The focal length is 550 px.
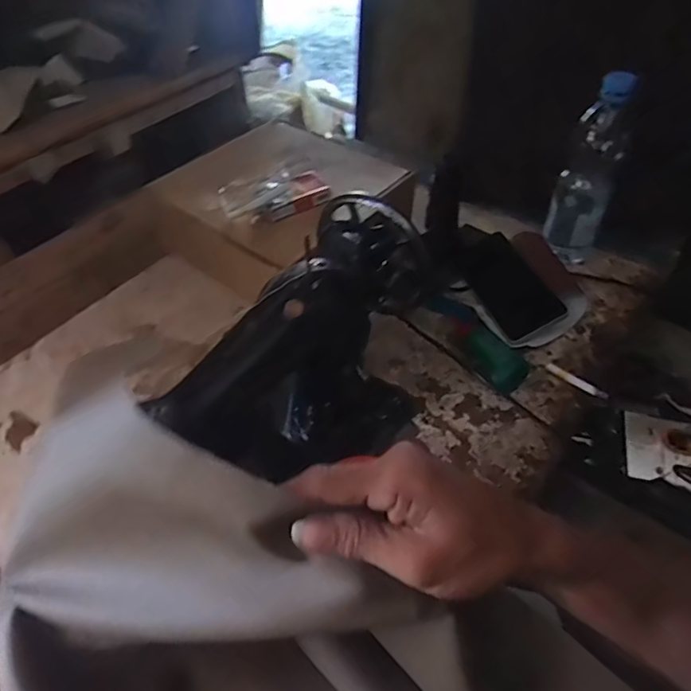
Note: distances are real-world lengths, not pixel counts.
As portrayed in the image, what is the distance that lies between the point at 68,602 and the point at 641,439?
1.981 ft

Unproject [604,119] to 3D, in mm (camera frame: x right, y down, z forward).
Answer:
(285, -249, 603)

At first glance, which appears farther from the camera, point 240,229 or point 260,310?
point 240,229

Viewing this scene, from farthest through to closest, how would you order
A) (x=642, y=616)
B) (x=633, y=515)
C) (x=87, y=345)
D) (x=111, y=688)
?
(x=87, y=345)
(x=633, y=515)
(x=111, y=688)
(x=642, y=616)

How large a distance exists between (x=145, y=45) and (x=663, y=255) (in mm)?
872

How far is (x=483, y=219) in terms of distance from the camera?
0.82m

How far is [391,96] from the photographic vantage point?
0.97 metres

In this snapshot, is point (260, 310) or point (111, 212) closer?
point (260, 310)

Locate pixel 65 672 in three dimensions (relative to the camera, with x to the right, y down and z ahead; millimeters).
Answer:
(-194, 227, 381)

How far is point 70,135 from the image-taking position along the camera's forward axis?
30.00 inches

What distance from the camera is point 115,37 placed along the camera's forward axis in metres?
0.86

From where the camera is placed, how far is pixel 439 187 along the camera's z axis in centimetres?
74.5

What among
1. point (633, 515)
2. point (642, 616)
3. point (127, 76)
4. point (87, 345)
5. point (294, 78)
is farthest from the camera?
point (294, 78)

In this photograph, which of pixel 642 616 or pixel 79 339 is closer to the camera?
pixel 642 616

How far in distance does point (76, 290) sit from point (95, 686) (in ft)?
2.05

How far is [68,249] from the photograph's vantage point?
0.83m

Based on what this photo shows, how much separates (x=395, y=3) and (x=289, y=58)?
597 mm

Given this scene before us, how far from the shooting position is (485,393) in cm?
61.0

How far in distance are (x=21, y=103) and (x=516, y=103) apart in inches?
25.23

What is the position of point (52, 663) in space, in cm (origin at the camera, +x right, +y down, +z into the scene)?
(-20.2, 22.0, 37.9)

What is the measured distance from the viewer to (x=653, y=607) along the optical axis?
33.4 centimetres

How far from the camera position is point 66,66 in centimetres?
79.5

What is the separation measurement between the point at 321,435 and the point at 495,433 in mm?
185
